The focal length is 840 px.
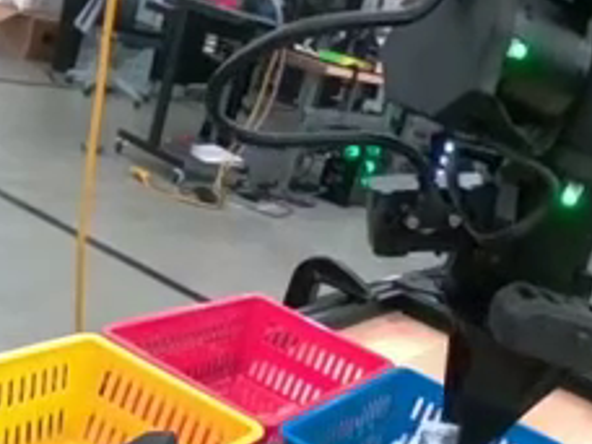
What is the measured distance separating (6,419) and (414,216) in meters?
0.208

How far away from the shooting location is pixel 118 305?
2.724 metres

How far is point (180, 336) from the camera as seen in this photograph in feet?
1.623

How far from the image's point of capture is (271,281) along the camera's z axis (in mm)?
3409

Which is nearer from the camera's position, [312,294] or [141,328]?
[141,328]

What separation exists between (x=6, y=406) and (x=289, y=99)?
15.128 feet

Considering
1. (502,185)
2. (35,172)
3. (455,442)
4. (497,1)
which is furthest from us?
(35,172)

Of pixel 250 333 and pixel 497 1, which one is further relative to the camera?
pixel 250 333

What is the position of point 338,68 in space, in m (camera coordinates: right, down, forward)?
(0.249, -0.856, 4.886)

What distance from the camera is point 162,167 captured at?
14.906 feet

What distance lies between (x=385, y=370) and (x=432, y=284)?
1.151ft

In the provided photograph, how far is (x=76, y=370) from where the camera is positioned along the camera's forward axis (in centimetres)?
42.1

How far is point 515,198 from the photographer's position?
372mm

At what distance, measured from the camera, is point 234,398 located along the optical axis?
532 millimetres

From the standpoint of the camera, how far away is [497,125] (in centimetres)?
34.2

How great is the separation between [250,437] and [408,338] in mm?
390

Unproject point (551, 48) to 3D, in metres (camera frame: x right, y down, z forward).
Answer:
(0.100, -0.067, 0.332)

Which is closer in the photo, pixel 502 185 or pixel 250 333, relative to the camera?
pixel 502 185

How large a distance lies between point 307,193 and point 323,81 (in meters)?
0.685

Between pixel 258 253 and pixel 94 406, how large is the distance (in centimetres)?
329.7

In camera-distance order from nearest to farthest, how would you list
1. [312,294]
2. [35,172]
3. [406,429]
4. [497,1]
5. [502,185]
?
[497,1] < [502,185] < [406,429] < [312,294] < [35,172]

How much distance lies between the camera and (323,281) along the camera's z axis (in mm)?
770

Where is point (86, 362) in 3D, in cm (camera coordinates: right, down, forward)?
(-10.5, 7.1, 42.3)
